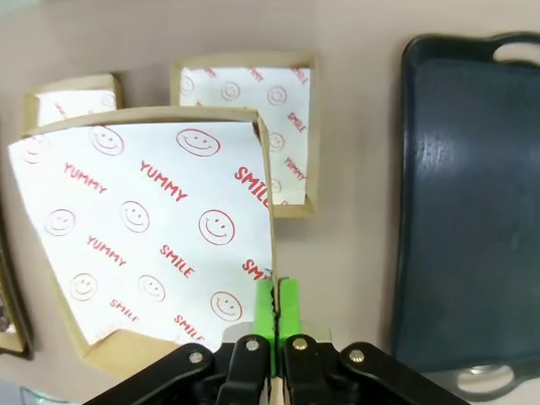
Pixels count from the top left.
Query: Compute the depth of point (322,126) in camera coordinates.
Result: The camera is 33.2 centimeters from point (322,126).
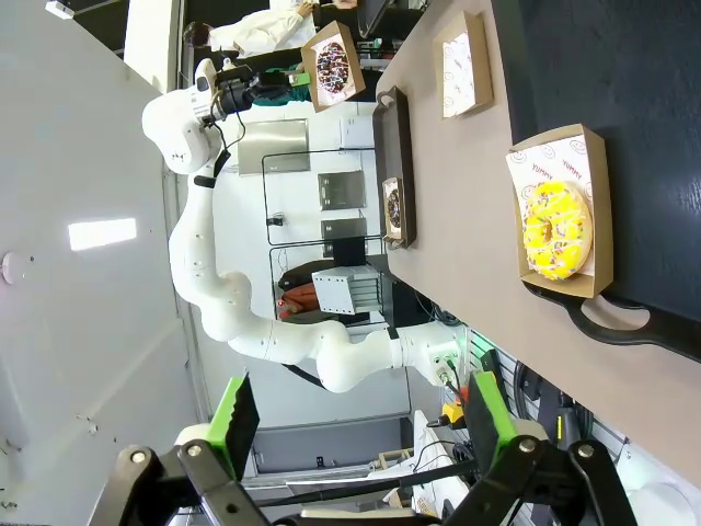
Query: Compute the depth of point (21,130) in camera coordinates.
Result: The camera is 139.8 centimeters from point (21,130).
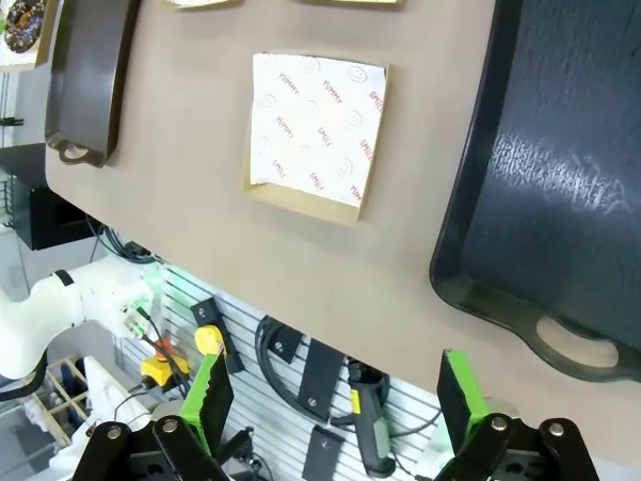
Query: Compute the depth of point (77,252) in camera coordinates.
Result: The camera is 228.4 centimeters from point (77,252).
